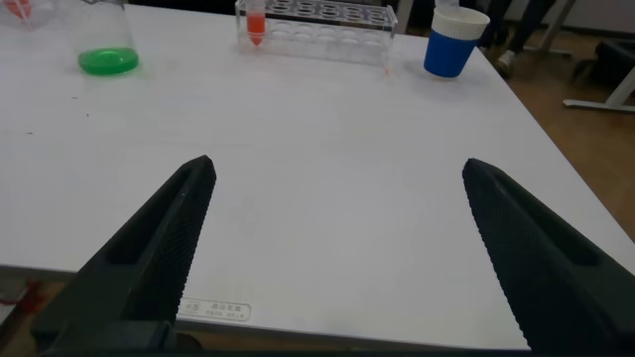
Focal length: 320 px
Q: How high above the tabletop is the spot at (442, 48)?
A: 2.0 inches
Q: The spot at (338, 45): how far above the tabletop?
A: 0.8 inches
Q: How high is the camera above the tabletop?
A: 8.6 inches
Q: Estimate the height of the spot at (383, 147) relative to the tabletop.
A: 0.0 inches
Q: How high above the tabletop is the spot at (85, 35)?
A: 2.0 inches
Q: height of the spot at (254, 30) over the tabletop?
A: 1.4 inches
